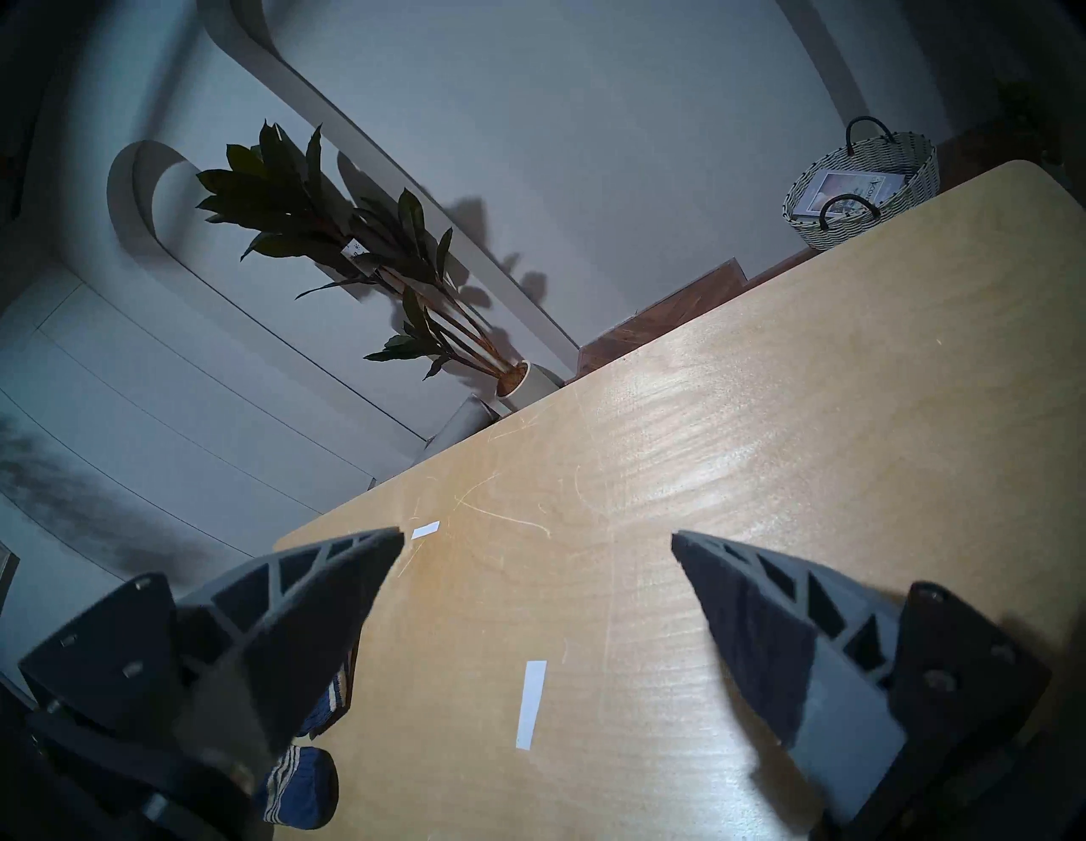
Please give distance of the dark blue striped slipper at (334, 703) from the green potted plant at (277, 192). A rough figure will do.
The segment joining the dark blue striped slipper at (334, 703) and the green potted plant at (277, 192) has a length of 1451 millimetres.
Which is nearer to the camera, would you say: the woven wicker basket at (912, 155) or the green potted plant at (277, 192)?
Looking at the woven wicker basket at (912, 155) and the green potted plant at (277, 192), the camera sits closer to the woven wicker basket.
